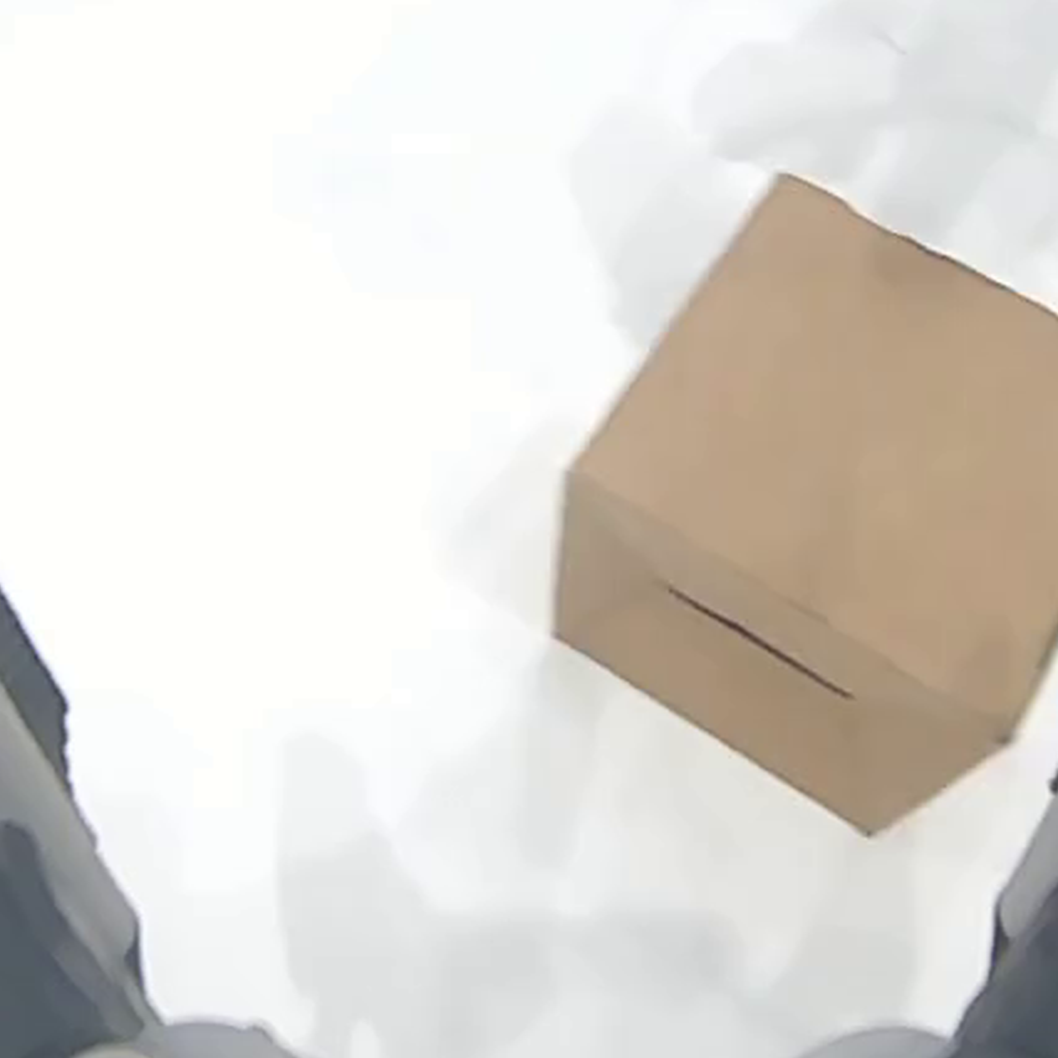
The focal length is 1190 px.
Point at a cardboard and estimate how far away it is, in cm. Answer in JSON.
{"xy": [843, 509], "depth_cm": 19.5}
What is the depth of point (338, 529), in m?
0.275
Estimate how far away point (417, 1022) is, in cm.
22.0
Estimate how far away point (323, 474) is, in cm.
28.2
